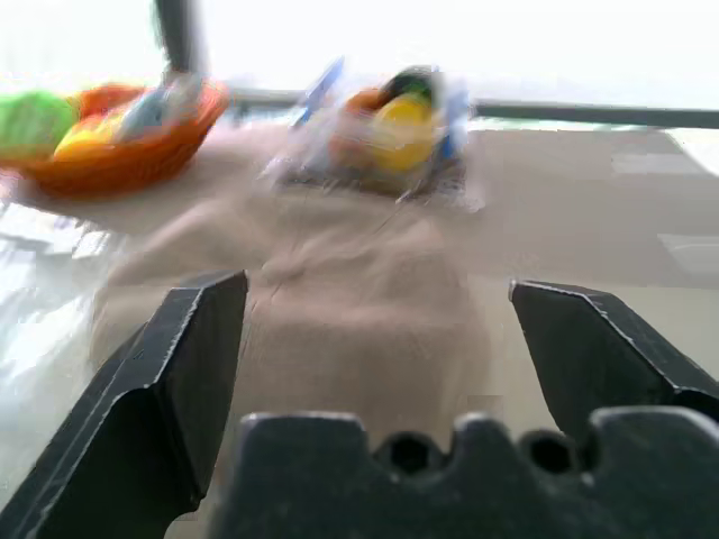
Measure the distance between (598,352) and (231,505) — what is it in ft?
0.20

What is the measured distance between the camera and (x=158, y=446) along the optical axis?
0.06 metres

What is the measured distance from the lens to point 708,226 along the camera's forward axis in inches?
13.53

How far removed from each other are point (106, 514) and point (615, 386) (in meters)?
0.07

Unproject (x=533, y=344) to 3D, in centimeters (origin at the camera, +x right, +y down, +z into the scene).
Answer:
(3.8, 1.6, 9.4)

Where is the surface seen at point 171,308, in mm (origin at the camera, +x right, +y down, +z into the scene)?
(-30, 6, 72)

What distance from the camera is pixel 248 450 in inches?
1.99

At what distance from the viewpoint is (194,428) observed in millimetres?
66

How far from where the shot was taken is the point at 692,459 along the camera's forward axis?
0.161 feet

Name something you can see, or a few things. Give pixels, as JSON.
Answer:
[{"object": "cap", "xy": [336, 302]}]

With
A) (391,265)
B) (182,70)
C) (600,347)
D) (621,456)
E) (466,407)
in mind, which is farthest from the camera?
(182,70)

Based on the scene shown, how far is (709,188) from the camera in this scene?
0.40m

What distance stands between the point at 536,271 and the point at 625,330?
0.24 meters

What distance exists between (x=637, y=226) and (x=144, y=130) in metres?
0.43

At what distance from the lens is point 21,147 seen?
37.3 cm

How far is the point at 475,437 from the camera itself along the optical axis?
0.182ft

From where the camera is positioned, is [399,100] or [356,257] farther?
[399,100]

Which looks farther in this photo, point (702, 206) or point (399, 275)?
point (702, 206)
